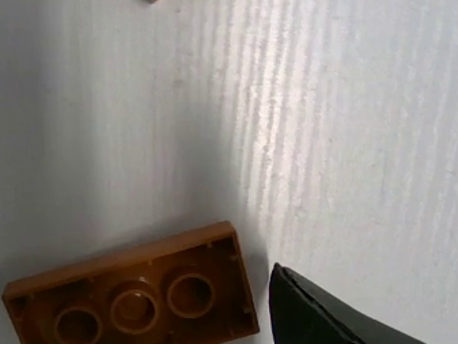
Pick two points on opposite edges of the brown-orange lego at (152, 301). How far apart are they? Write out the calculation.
Real size ~ 6.4 cm
Opposite edges: (20, 339), (245, 275)
Apparent size = sqrt((245 - 20)**2 + (339 - 275)**2) = 234 px
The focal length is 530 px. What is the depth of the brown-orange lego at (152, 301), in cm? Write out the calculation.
Depth = focal length * real size / apparent size = 530 * 6.4 / 234 = 14.5 cm
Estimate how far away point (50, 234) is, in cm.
14.7
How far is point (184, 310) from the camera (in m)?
0.146
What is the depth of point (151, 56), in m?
0.135
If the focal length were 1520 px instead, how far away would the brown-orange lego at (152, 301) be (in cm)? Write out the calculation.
Depth = focal length * real size / apparent size = 1520 * 6.4 / 234 = 41.6 cm
